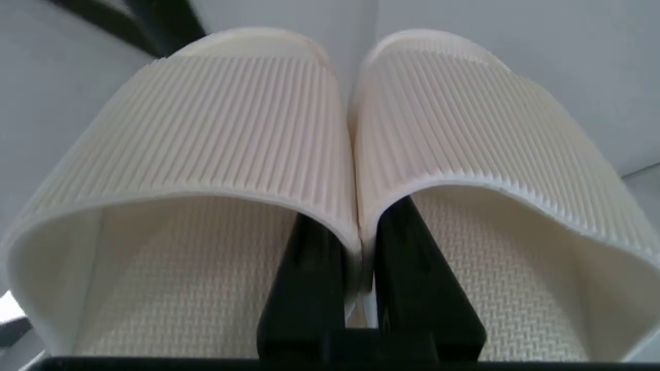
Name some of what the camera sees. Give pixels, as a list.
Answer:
- cream ribbed slippers [237, 124]

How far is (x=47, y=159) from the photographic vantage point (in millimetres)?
688

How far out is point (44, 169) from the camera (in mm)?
679
